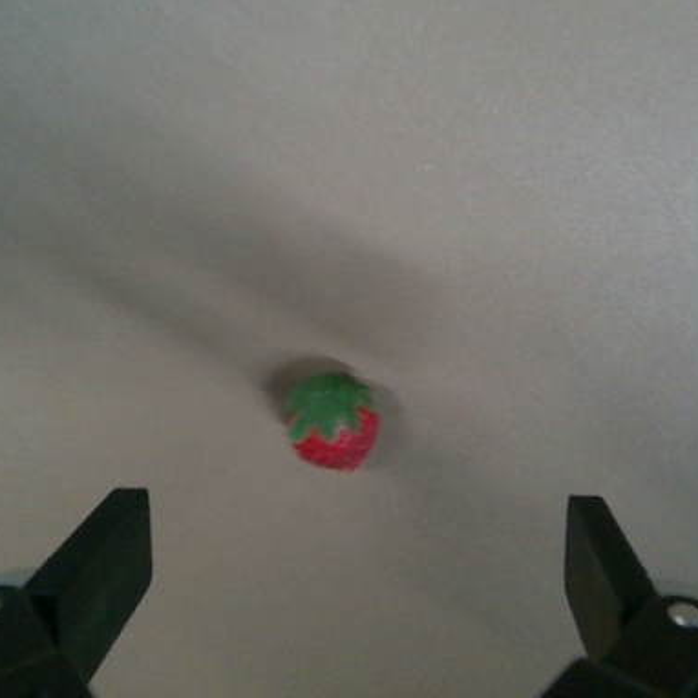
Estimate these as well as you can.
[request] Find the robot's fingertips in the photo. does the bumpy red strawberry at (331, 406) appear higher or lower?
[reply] Higher.
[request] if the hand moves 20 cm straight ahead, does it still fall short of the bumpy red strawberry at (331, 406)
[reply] No.
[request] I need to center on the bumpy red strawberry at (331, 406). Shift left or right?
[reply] left
